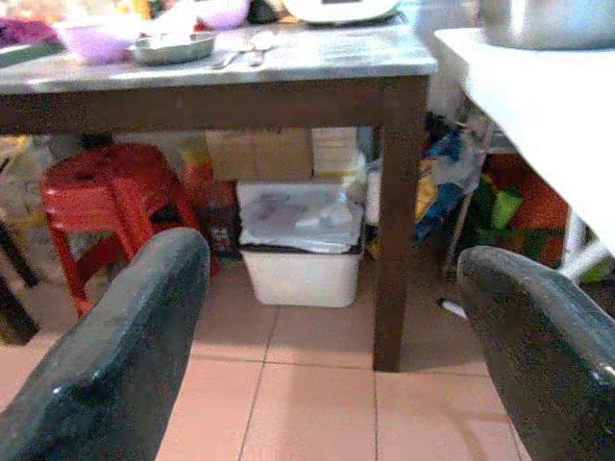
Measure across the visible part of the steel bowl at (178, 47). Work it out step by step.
Actual size ≈ 12.9 cm
Opposite edges: (131, 53), (213, 44)
Apparent size = √((213 - 131)² + (53 - 44)²) = 82 px
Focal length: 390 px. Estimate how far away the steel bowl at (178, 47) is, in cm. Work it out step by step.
Depth = focal length · actual size / apparent size = 390 · 12.9 / 82 = 61.4 cm
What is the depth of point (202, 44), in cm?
62.7
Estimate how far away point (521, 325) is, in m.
0.075
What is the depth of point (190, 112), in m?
0.609
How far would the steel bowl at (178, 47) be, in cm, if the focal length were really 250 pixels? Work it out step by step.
Depth = focal length · actual size / apparent size = 250 · 12.9 / 82 = 39.3 cm
